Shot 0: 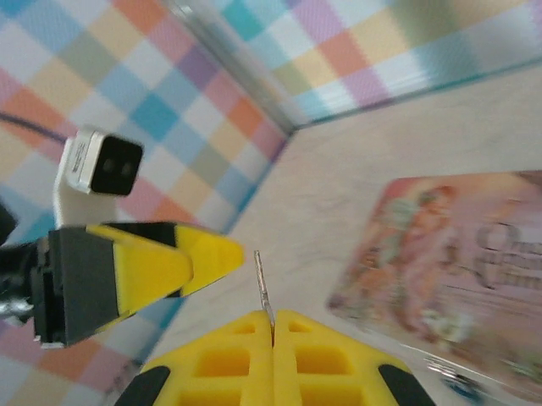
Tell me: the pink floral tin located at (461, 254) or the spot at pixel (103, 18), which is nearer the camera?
The pink floral tin located at (461, 254)
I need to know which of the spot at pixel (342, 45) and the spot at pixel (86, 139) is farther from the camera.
The spot at pixel (342, 45)
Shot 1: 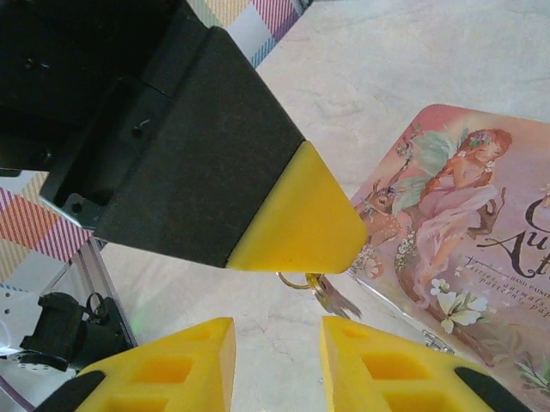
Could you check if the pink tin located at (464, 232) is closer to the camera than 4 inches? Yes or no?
No
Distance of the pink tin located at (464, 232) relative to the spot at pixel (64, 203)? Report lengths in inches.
About 9.8 inches
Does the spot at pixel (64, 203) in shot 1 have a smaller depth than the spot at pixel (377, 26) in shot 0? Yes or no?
Yes
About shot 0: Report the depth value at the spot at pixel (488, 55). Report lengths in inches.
About 20.8 inches
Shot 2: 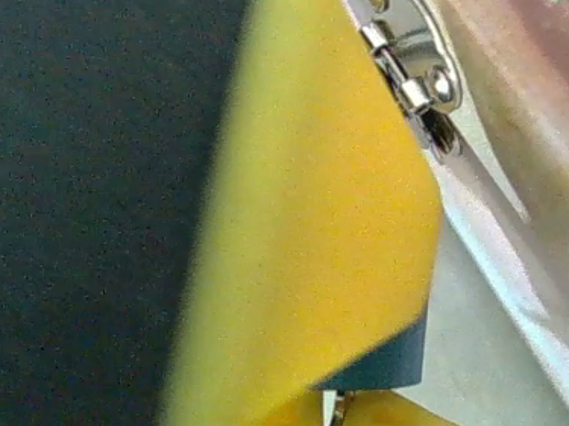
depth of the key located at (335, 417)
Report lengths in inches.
About 3.2 inches
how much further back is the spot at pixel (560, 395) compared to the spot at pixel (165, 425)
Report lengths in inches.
About 3.9 inches
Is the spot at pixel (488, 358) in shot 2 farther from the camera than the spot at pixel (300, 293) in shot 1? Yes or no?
No
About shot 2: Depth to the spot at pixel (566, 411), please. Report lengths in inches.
About 5.4 inches
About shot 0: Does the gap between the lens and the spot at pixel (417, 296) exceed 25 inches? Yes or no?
No
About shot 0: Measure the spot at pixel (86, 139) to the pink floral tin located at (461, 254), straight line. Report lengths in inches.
About 11.9 inches
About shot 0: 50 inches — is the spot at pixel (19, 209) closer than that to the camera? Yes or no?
Yes
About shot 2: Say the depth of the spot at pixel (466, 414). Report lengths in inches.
About 5.7 inches
